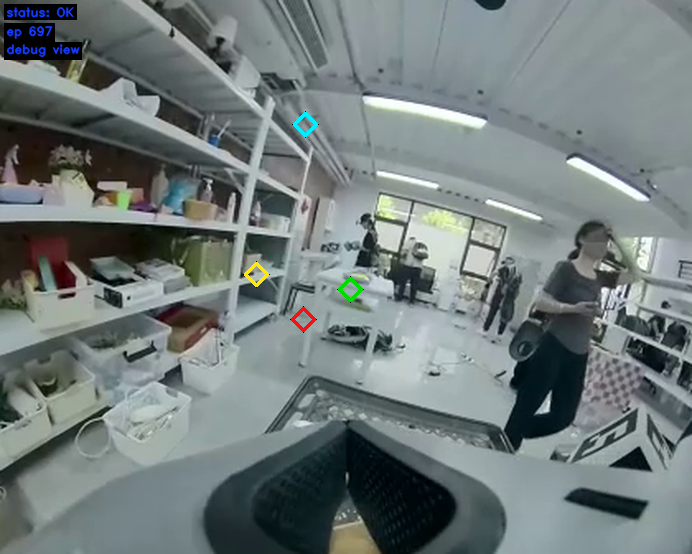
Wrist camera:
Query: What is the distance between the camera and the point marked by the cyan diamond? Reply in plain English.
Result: Looks like 10.5 feet.
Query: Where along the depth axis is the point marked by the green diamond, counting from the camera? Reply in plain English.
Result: The point marked by the green diamond sits about 6.0 feet away.
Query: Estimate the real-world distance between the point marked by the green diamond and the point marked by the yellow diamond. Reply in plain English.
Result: ~3.1 feet
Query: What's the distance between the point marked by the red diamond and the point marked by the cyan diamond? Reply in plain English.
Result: Somewhere around 8.8 feet.
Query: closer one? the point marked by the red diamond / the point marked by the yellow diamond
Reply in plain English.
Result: The point marked by the yellow diamond.
